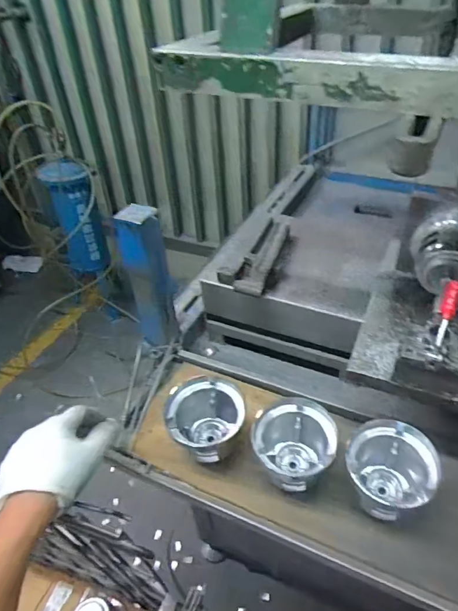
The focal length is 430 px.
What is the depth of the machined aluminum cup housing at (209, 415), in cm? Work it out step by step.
Edges: (204, 375), (204, 464)
True span ≈ 11.0 cm
Span in the image = 464 − 375 = 89 px
Depth = focal length × true span ÷ span in the image = 430 × 11.0 ÷ 89 = 53.1 cm
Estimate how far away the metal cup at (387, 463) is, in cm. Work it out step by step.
Edges: (393, 419), (393, 521)
True span ≈ 11.1 cm
Span in the image = 521 − 419 = 102 px
Depth = focal length × true span ÷ span in the image = 430 × 11.1 ÷ 102 = 46.8 cm
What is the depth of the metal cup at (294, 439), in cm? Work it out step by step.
Edges: (294, 397), (294, 493)
True span ≈ 11.2 cm
Span in the image = 493 − 397 = 96 px
Depth = focal length × true span ÷ span in the image = 430 × 11.2 ÷ 96 = 50.2 cm
